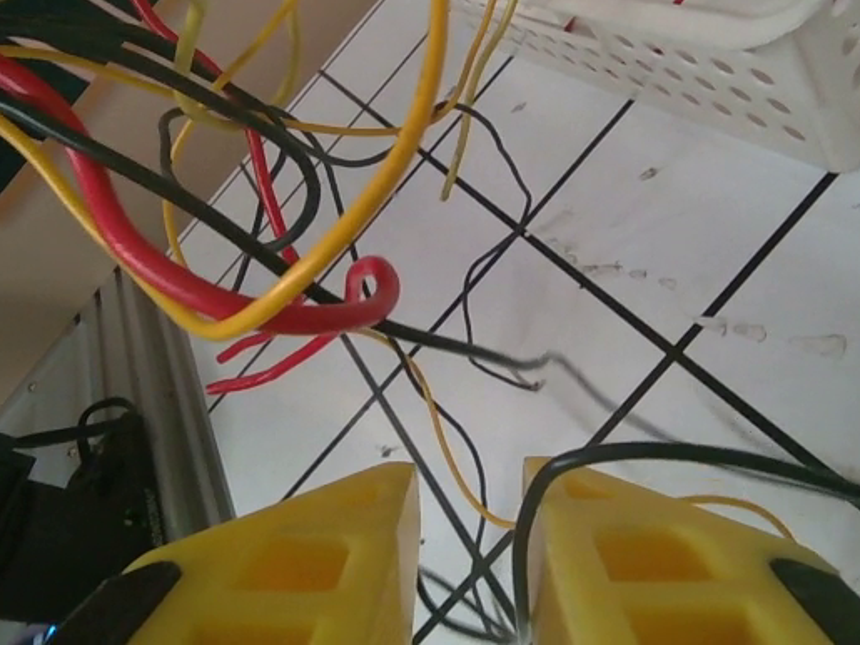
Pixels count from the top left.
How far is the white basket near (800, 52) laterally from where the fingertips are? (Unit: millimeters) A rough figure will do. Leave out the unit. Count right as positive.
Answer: 86
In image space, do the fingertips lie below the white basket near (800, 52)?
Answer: yes
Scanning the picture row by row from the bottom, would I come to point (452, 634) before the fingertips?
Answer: yes
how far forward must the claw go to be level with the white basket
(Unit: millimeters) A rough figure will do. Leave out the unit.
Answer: 106
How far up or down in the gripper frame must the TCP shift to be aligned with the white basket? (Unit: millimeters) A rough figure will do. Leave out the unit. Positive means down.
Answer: -43
